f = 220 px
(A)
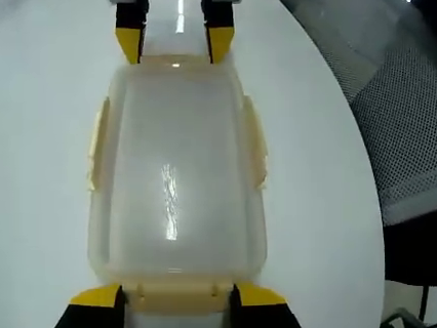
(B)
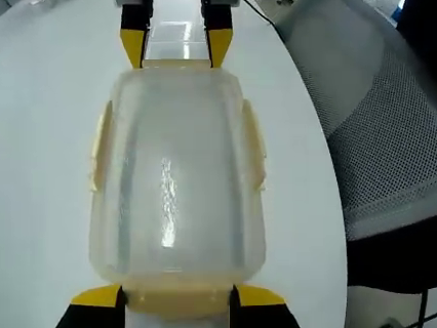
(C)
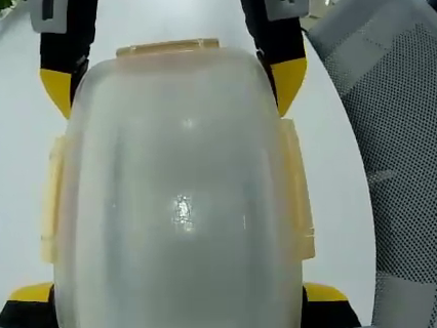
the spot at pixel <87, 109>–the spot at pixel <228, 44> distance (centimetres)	18.5
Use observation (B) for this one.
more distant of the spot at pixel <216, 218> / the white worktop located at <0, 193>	white worktop located at <0, 193>
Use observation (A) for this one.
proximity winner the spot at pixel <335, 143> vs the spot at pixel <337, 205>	spot at pixel <337, 205>
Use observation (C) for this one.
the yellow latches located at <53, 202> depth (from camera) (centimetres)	7.1
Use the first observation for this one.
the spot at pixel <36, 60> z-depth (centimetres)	17.7
